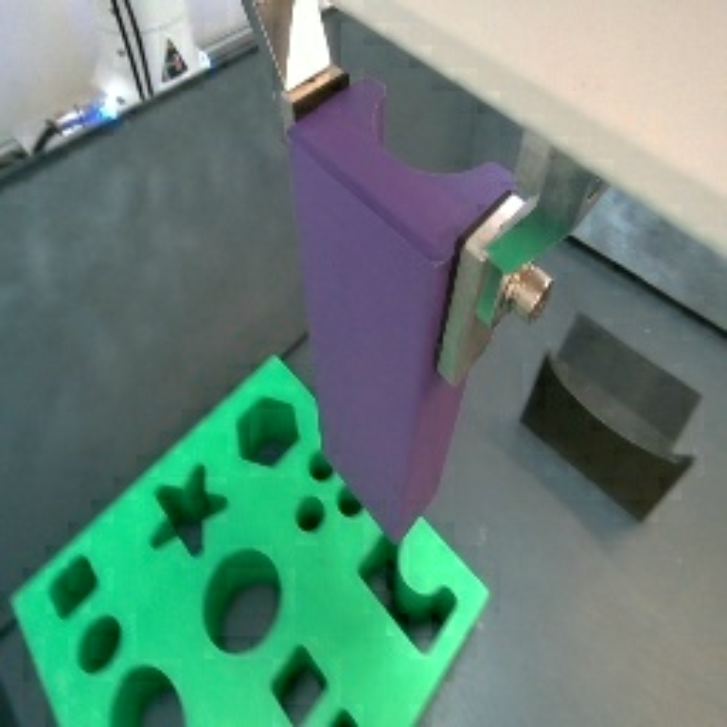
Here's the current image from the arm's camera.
(1) The surface at (401,353) — depth? I need it in centimetres. Leave out the unit.
Solution: 13.5
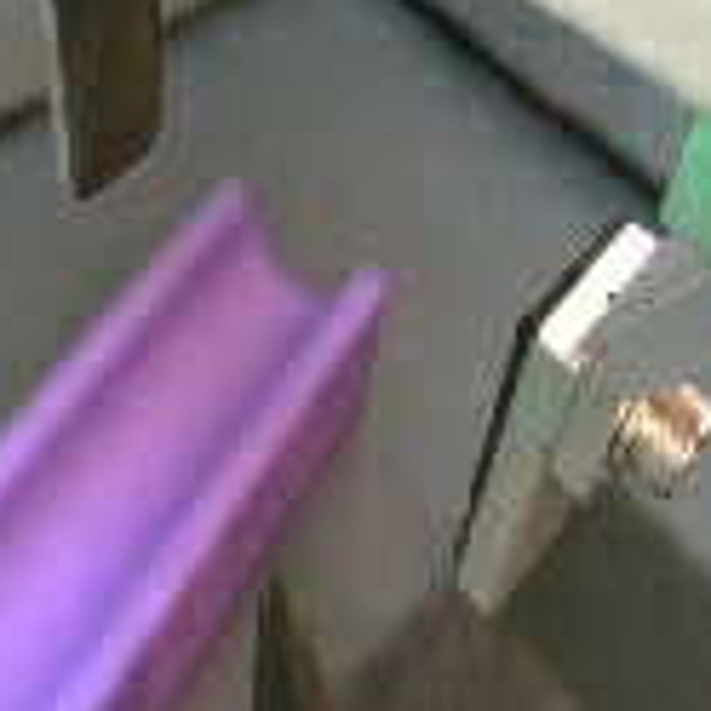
(2) The surface at (650,146) — depth? I need it in centimetres. Leave out the unit.
Solution: 34.9
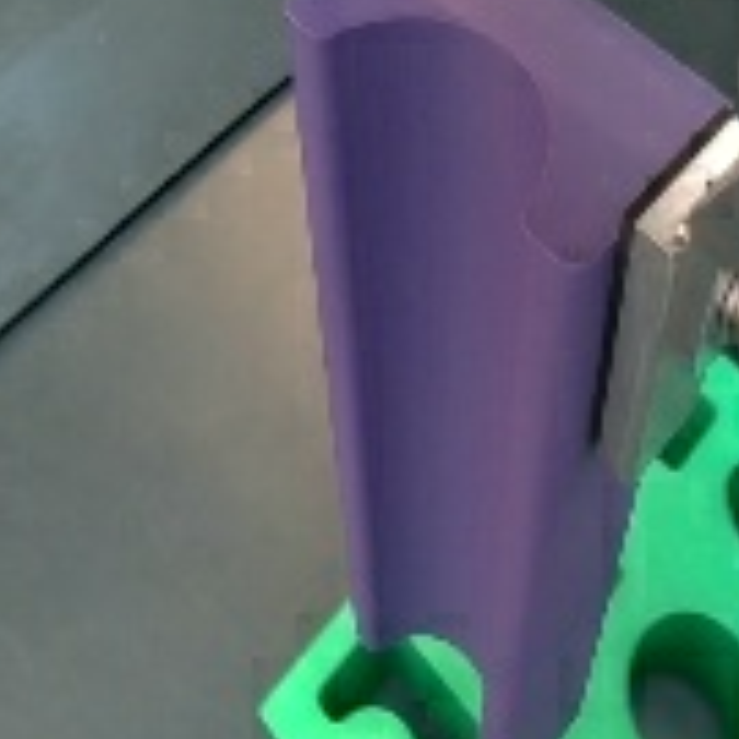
(3) The surface at (714,528) — depth? I need it in centimetres. Leave out the unit.
Solution: 34.3
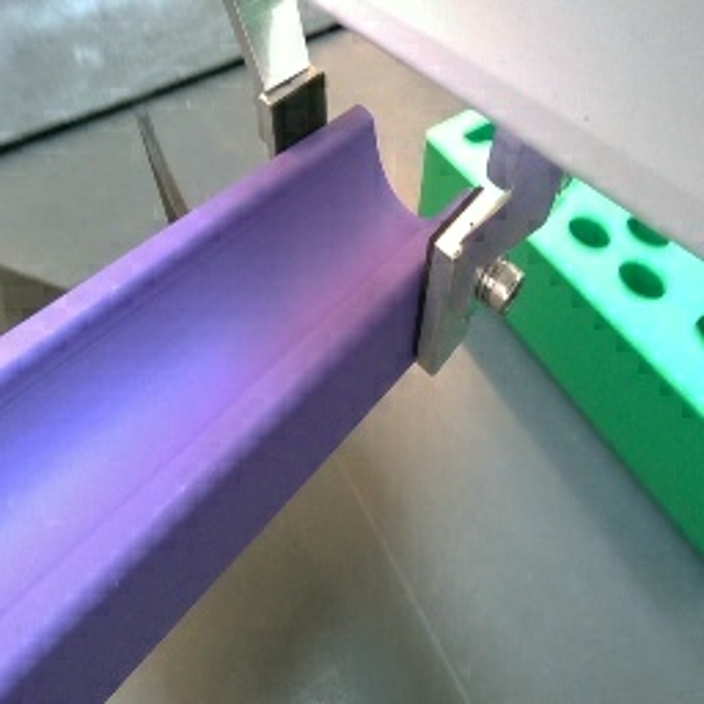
(4) The surface at (488,474) — depth? I need it in centimetres. Leave out the unit.
Solution: 21.5
